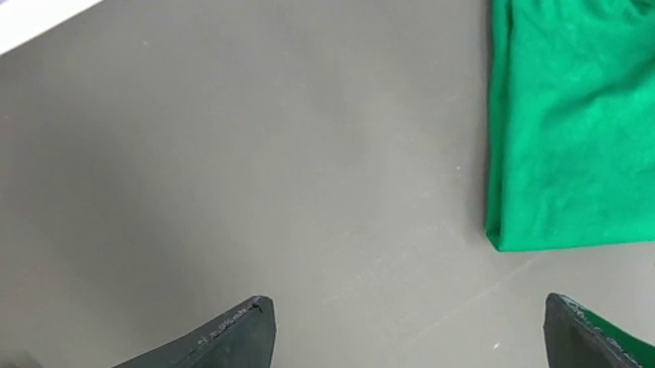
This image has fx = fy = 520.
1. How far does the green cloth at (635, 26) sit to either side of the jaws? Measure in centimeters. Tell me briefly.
14.9cm right, more or less.
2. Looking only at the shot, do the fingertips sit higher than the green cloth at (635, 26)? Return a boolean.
False.
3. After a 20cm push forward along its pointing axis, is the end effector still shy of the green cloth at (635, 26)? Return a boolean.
true
